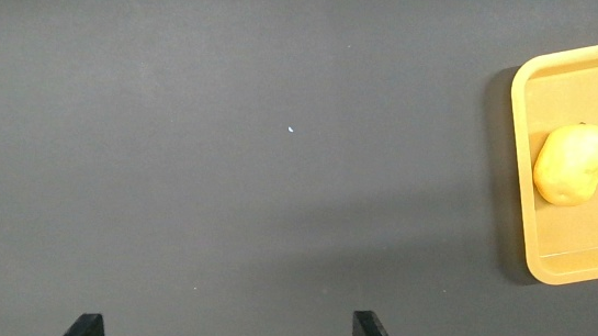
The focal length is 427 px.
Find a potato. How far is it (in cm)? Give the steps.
Position in the image: (569, 164)
Endpoints: (568, 124), (568, 206)
Span in the image = 206 - 124 = 82 px
Physical span: about 8.9 cm
Depth = focal length * physical span / span in the image = 427 * 8.9 / 82 = 46.3 cm
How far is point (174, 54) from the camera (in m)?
0.484
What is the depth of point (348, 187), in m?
0.503
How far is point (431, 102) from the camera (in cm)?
48.8
